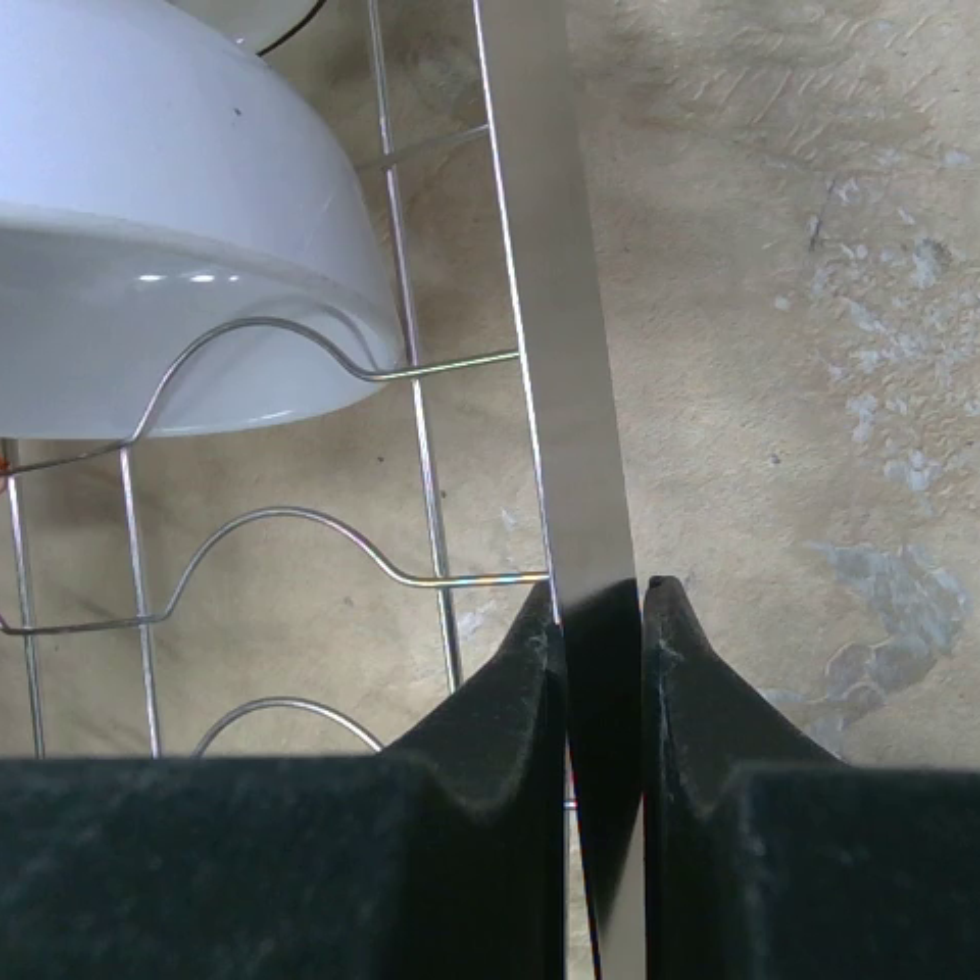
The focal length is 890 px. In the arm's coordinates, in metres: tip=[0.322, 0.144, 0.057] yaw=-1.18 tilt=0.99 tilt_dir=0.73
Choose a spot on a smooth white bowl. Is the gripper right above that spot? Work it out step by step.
Smooth white bowl: pixel (41, 182)
Where the gripper would land: (702, 578)
Offset right in the picture ≈ -0.034 m
Offset up in the picture ≈ 0.052 m
Picture right, in the arm's axes = (cos(yaw), sin(yaw)) = (cos(-1.18), sin(-1.18)) = (0.381, -0.925)
Picture up, in the arm's axes = (-sin(yaw), cos(yaw)) = (0.925, 0.381)
Move = offset right × picture right + offset up × picture up = -0.034 × (0.381, -0.925) + 0.052 × (0.925, 0.381) = (0.035, 0.051) m
Target = tip + move = (0.322, 0.144) + (0.035, 0.051) = (0.357, 0.195) m
Distance to move = √(0.035² + 0.051²) = 0.062 m
Lined up (within 0.02 m)? 0.062 ≥ 0.02, so no
